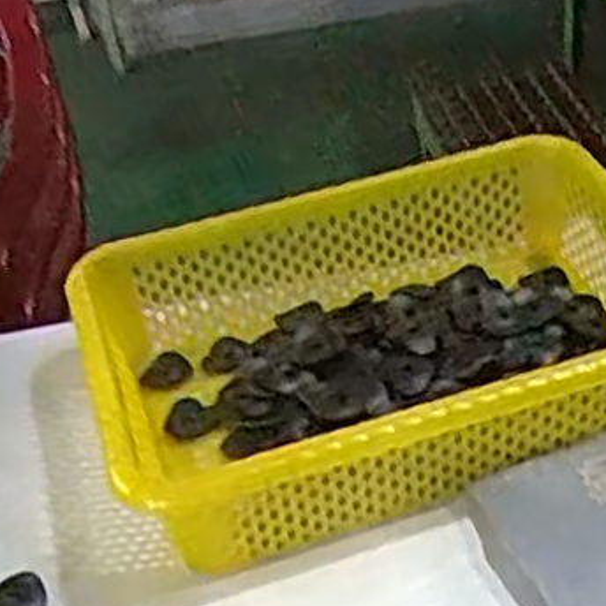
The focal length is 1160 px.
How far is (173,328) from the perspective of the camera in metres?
0.792

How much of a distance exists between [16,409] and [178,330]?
118 mm

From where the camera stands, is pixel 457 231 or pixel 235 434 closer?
pixel 235 434

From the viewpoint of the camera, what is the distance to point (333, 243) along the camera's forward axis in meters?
0.794

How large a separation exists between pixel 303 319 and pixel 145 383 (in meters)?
0.113

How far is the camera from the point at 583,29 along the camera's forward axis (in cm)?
166.7

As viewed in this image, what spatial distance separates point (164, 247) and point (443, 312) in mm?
187

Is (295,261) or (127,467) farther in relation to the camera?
(295,261)

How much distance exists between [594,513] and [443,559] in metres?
0.088

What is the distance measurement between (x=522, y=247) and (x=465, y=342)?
0.127 meters

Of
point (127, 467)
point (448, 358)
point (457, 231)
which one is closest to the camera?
point (127, 467)

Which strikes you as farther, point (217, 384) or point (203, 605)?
point (217, 384)

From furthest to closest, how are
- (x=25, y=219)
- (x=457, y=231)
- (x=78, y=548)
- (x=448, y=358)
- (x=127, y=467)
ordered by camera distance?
(x=25, y=219)
(x=457, y=231)
(x=448, y=358)
(x=78, y=548)
(x=127, y=467)

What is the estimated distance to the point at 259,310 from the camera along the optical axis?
2.638 ft

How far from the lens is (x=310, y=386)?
0.731m

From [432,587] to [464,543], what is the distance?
3.4cm

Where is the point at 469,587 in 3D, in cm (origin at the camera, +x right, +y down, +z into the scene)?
(8.8, 15.0, 60.7)

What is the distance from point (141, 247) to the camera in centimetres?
76.3

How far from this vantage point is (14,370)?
811 millimetres

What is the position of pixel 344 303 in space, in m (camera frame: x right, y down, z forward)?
(0.029, 0.001, 0.820)

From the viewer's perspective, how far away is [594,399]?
0.628 meters

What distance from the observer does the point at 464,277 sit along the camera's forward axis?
0.786 metres

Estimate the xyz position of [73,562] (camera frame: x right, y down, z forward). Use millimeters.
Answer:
(-127, 145, 653)
